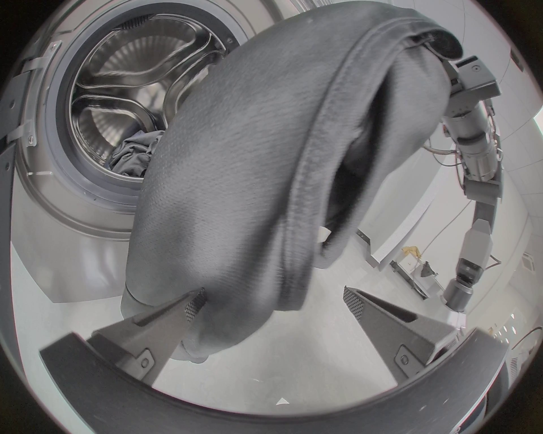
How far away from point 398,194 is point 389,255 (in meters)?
1.118

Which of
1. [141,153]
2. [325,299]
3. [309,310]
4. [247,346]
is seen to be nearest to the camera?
[141,153]

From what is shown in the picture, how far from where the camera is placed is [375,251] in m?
1.437

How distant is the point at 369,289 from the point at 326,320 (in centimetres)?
74.3

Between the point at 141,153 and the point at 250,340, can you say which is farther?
the point at 250,340

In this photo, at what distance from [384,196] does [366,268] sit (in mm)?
1327

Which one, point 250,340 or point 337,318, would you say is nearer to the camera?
point 250,340

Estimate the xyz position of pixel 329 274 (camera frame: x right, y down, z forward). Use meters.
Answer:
(0.395, 0.399, 0.920)

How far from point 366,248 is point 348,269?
108.6 centimetres

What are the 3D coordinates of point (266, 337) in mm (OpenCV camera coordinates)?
(-18, 407, 404)

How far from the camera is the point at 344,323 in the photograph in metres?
0.603

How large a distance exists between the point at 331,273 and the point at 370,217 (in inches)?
69.94

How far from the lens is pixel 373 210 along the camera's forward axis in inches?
83.10

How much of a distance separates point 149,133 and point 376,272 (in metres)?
2.095

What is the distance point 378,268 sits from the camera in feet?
4.963

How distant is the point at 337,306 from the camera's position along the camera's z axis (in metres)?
0.692

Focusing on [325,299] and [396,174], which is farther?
[396,174]

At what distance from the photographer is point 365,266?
4.535 ft

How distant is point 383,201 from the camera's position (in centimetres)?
199.7

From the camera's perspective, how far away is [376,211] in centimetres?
208.7

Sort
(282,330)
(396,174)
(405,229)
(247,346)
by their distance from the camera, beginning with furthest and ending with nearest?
(396,174) > (405,229) > (282,330) > (247,346)

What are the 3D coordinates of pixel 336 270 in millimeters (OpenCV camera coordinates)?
(497, 412, 1023)

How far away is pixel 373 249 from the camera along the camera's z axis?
5.331 ft
